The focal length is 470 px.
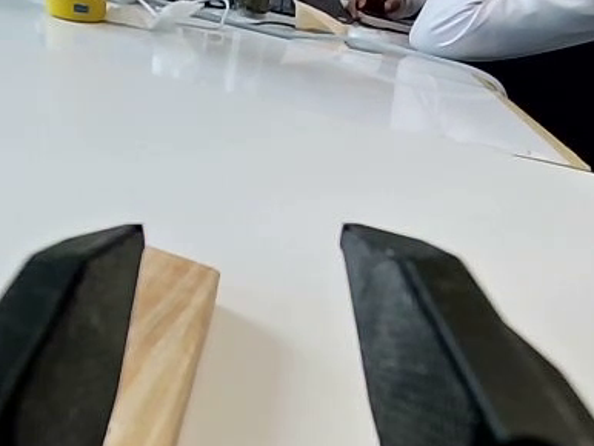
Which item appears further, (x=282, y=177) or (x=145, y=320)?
(x=282, y=177)

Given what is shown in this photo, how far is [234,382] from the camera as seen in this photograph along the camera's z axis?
0.155m

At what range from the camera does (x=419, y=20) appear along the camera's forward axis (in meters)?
0.778

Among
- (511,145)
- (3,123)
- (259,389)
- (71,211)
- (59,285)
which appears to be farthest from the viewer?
(511,145)

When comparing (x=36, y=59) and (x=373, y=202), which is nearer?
(x=373, y=202)

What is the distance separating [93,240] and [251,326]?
0.104 m

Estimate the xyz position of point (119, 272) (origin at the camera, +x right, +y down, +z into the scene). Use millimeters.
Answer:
(-33, 9, 84)

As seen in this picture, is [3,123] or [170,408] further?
[3,123]

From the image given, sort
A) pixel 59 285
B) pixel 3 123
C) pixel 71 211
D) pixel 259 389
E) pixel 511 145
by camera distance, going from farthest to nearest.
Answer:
pixel 511 145 > pixel 3 123 > pixel 71 211 > pixel 259 389 > pixel 59 285

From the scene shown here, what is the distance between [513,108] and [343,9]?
0.547 m

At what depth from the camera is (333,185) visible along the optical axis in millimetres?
301

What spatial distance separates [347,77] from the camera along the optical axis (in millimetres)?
554

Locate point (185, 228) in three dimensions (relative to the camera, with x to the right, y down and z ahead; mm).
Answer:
(-54, 3, 220)

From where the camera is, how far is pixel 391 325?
7.8 cm

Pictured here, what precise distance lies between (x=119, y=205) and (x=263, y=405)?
12.4 cm

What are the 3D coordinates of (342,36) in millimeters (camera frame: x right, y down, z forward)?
(67, -286, 732)

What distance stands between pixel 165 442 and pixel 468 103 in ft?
1.784

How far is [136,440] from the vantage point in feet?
0.361

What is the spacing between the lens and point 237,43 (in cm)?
58.4

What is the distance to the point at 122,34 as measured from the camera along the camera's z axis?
0.500 meters

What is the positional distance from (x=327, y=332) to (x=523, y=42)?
2.334ft

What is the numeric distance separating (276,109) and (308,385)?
282mm

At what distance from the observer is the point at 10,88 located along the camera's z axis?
0.308 m
